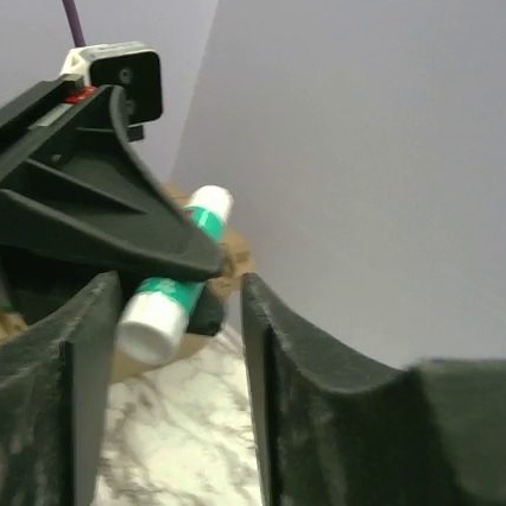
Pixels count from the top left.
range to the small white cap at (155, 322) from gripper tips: 17 mm
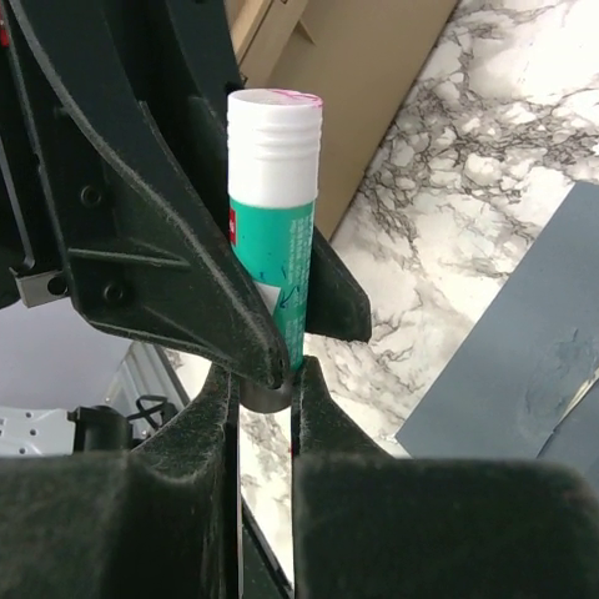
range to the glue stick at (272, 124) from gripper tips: 78 mm
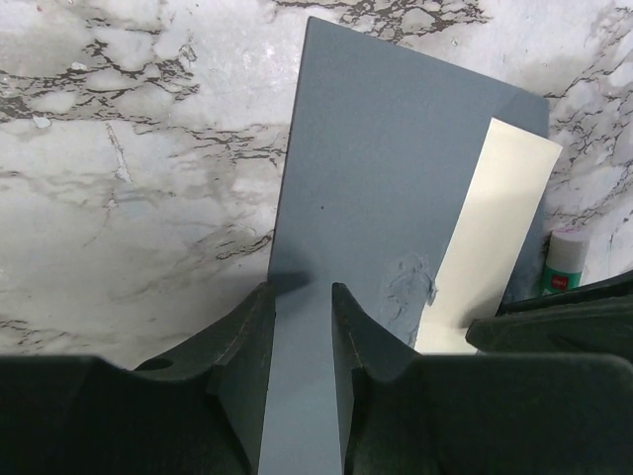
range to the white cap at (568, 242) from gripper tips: 167 mm
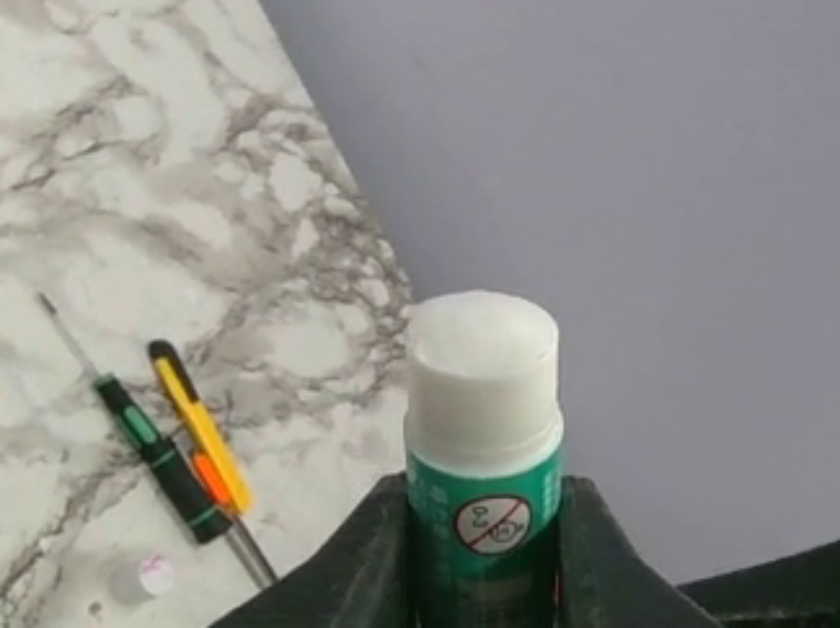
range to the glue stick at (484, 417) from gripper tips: 35 mm
